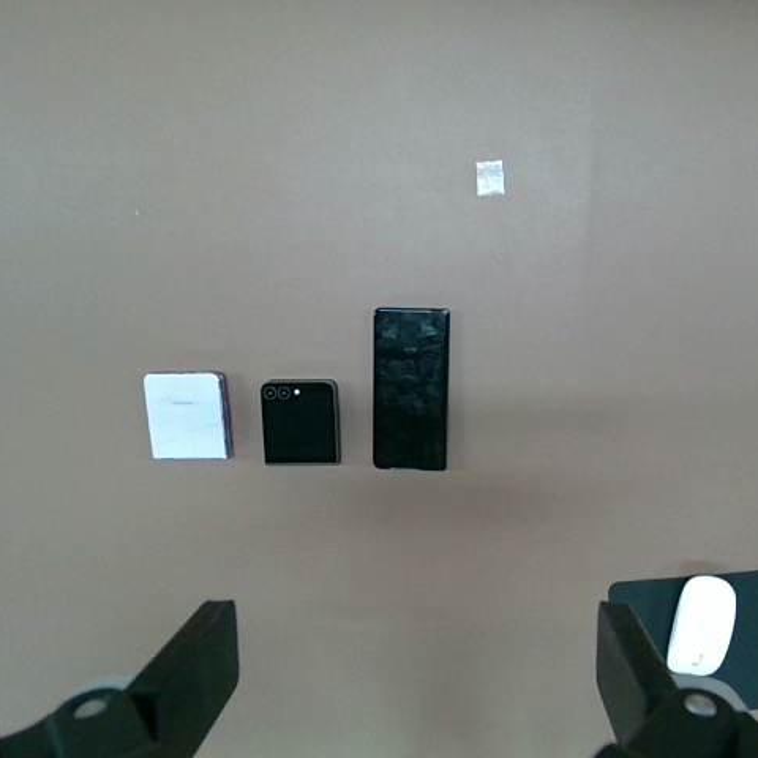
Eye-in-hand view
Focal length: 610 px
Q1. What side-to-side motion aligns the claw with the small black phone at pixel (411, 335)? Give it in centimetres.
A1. The off-center distance of the small black phone at pixel (411, 335) from the gripper centerline is 3.3 centimetres left.

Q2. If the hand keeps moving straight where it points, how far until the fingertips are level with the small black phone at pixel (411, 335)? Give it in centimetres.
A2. The approach depth from the fingertips to the small black phone at pixel (411, 335) is about 42.4 centimetres.

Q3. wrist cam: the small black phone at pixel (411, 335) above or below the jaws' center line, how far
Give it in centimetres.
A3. In the gripper frame, the small black phone at pixel (411, 335)'s up/down displacement from the approach line is 7.3 centimetres up.

